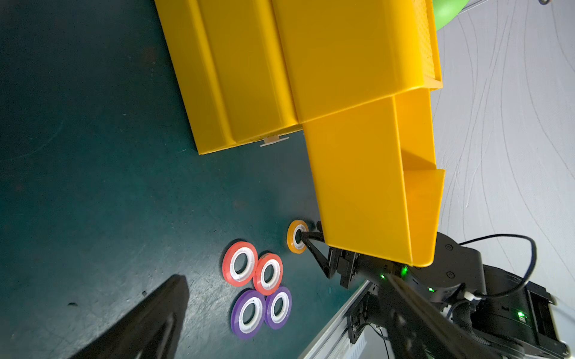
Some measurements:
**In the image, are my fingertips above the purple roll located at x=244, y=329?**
Yep.

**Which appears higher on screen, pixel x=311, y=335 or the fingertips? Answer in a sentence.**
In the frame, the fingertips appear higher than pixel x=311, y=335.

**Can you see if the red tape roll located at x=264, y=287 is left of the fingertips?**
yep

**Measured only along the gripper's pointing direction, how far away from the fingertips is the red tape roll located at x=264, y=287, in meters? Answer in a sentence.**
Looking down the gripper's axis, the fingertips are behind the red tape roll located at x=264, y=287 by 0.125 m.

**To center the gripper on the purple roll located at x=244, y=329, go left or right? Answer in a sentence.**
Compared with the jaws, the purple roll located at x=244, y=329 is off to the left.

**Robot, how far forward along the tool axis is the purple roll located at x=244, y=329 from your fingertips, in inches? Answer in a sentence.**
The approach depth from the fingertips to the purple roll located at x=244, y=329 is about 3.3 in.

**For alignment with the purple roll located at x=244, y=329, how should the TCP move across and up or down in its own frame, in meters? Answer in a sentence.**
The sideways and vertical offset from the gripper's axis to the purple roll located at x=244, y=329 is 0.052 m to the left and 0.198 m down.

